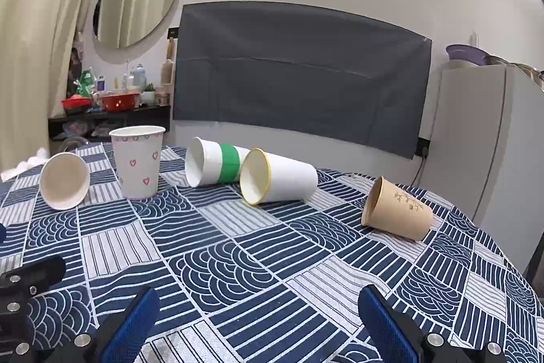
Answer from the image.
the yellow-rimmed cup @ (x=268, y=176) broader than 0.09 m
A: Yes B: No
B
How long is the yellow-rimmed cup @ (x=268, y=176) at its longest point?
A: 0.033 m B: 0.105 m C: 0.059 m
B
Based on this photo, what's the distance between the yellow-rimmed cup @ (x=268, y=176) and the heart-print cup @ (x=136, y=146)?
A: 0.105 m B: 0.162 m
B
